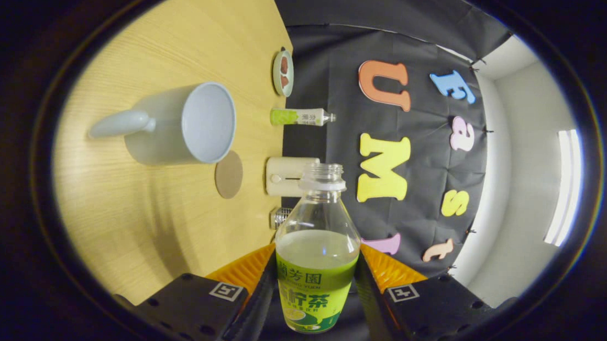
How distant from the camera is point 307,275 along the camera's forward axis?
91 millimetres

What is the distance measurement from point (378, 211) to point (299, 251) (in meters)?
0.84

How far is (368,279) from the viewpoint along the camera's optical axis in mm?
79

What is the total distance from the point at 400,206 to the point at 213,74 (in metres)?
0.98

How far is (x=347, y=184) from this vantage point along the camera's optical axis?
80.3 centimetres

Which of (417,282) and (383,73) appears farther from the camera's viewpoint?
(383,73)

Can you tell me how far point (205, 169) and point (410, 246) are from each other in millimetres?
1131

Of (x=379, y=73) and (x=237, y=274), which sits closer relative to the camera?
(x=237, y=274)

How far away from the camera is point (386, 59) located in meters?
0.68

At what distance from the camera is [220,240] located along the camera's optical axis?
0.30m

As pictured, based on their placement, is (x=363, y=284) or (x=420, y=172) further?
(x=420, y=172)

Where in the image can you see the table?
(143,213)

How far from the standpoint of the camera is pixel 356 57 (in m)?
0.68

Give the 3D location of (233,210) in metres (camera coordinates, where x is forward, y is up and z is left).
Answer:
(0.370, -0.102, 0.159)

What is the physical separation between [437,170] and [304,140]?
754 millimetres

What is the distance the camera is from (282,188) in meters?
0.53

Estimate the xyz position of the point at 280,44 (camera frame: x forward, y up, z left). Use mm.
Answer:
(552, 610, 113)

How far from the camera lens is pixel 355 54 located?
0.68 metres
